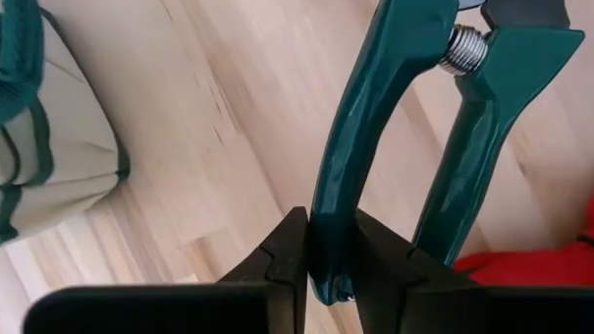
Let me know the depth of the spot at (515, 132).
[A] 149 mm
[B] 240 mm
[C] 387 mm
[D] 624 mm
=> [B]
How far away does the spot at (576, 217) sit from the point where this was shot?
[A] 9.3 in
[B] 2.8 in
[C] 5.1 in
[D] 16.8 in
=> [A]
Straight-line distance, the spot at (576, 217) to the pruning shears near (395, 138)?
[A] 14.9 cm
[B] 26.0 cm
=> [A]
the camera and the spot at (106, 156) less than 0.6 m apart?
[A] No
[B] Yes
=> [B]
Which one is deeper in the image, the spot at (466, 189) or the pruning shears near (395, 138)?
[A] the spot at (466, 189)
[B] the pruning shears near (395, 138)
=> [B]
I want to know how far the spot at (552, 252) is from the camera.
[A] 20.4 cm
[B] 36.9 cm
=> [A]
